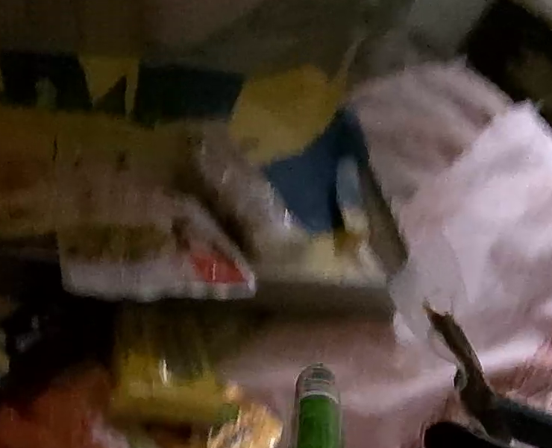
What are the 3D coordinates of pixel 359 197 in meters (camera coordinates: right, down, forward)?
(0.062, -0.020, 0.416)

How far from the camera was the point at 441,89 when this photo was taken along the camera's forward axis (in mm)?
539

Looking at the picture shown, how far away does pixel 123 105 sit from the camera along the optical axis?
1.463 feet

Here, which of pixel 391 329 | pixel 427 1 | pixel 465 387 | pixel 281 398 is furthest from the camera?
pixel 427 1

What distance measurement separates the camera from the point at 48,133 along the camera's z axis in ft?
1.282

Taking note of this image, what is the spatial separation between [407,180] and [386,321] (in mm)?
161

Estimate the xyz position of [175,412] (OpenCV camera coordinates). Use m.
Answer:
(-0.046, 0.083, 0.236)

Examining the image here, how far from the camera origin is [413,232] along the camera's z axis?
40.7 centimetres

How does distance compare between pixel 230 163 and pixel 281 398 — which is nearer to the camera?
pixel 281 398

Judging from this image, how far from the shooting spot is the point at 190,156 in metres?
0.375

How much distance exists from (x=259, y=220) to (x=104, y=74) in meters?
0.225

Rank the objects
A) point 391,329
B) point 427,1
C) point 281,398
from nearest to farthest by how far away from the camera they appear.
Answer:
point 281,398 → point 391,329 → point 427,1

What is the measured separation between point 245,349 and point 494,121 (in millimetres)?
355

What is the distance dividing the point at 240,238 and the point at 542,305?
0.266 meters

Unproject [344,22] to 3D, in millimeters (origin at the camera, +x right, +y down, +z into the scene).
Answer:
(76, -246, 636)

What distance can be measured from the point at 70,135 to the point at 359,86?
288 mm

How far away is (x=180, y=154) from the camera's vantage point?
0.383 metres

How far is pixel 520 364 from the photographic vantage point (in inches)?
14.54

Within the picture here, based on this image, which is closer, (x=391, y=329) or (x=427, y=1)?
(x=391, y=329)

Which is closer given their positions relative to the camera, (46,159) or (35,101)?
(46,159)

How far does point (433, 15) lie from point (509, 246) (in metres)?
0.544

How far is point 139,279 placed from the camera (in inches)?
10.06

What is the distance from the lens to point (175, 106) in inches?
18.23
